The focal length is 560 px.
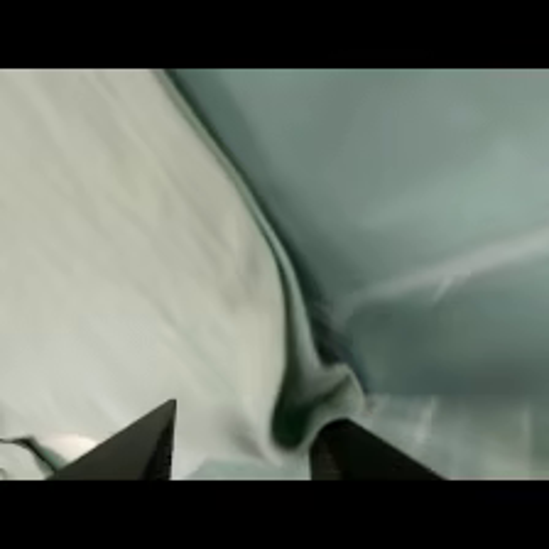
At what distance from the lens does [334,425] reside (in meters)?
0.171

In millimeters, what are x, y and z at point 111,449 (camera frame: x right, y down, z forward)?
(-33, 38, 147)

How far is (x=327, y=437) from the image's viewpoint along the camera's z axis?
170 millimetres

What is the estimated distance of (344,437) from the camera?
16.0 cm

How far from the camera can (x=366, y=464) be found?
0.142 meters

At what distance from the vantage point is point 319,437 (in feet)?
0.580

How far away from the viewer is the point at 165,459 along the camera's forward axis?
0.570ft

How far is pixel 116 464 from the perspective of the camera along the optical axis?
138mm

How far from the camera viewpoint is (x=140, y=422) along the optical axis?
168mm

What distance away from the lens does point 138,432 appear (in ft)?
0.522
